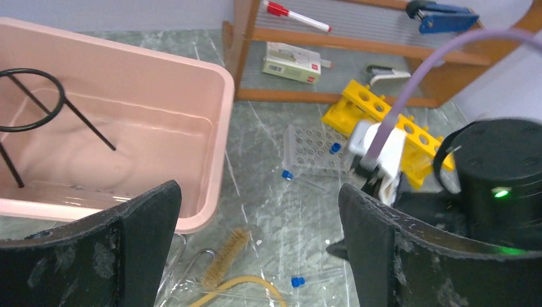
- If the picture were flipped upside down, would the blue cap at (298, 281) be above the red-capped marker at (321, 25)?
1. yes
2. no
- 1
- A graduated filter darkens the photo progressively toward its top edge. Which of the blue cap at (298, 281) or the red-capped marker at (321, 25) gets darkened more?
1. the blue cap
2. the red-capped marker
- 2
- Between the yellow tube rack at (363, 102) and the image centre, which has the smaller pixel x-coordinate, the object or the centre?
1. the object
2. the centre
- 2
